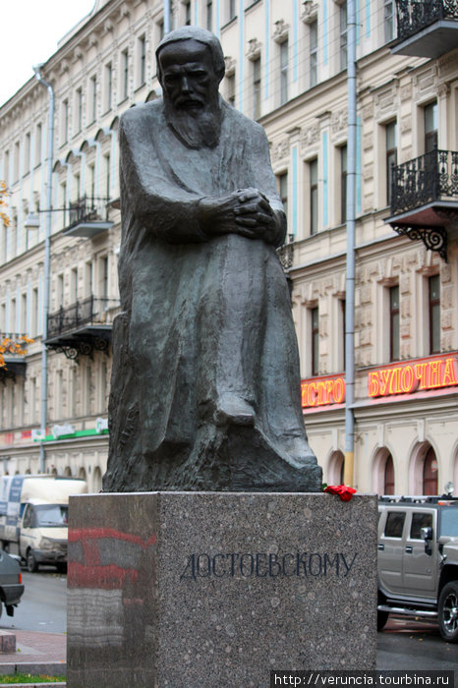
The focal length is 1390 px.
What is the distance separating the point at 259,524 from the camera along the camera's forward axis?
565 centimetres

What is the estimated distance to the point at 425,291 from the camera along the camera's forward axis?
28.0 metres

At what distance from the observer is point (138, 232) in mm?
6625

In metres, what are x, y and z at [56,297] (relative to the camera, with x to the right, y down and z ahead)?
(-6.59, -1.78, 53.22)

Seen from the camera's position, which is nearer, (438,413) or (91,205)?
(438,413)

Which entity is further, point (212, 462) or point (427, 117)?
point (427, 117)

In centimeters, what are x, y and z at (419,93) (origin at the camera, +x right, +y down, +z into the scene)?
(387, -509, 2836)

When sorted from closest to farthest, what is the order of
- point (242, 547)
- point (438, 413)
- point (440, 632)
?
point (242, 547) < point (440, 632) < point (438, 413)

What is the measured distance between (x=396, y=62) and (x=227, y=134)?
23399 mm

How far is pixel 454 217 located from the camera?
26016 millimetres

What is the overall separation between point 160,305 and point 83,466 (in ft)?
139

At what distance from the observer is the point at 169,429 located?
608 centimetres

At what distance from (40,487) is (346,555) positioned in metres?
28.5

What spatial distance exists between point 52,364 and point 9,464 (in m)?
6.86

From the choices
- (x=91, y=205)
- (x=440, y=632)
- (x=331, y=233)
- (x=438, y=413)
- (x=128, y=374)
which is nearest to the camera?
(x=128, y=374)

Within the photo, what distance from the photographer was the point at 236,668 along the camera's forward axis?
551 centimetres

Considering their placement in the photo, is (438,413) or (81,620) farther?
(438,413)

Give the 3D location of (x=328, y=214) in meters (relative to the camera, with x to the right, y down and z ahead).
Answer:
(2.31, -2.99, 32.25)

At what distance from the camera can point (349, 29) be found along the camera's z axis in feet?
101

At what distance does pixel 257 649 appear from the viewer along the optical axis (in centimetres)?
556

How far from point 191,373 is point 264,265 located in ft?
1.96

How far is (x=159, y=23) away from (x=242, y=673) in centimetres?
3960

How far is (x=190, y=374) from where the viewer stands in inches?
242
